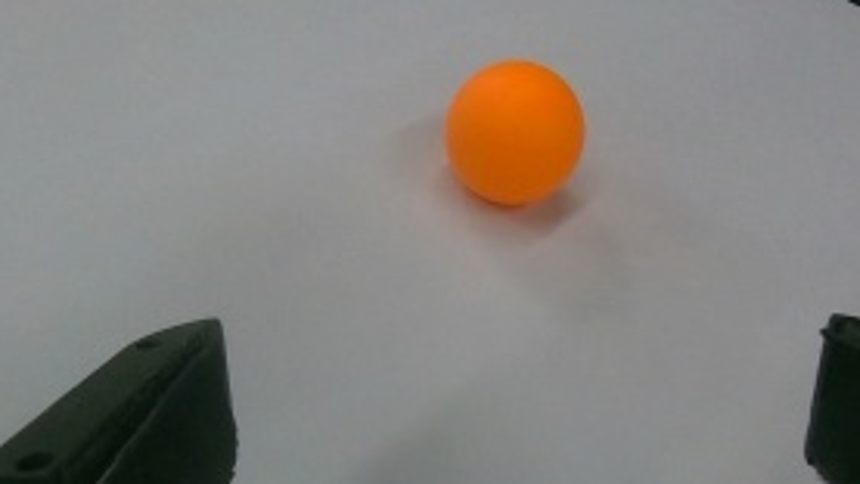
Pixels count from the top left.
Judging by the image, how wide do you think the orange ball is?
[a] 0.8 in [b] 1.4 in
b
